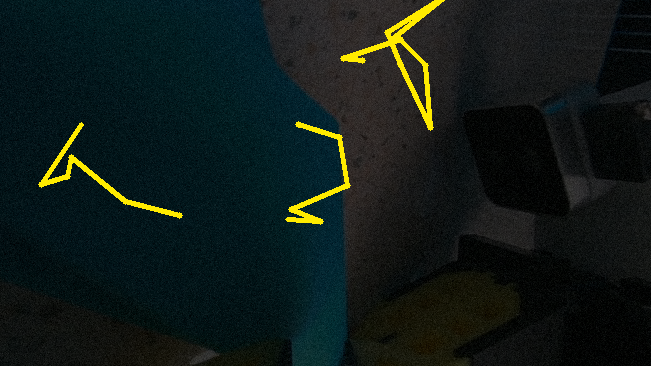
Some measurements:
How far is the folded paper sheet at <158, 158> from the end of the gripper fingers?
Roughly 53 millimetres
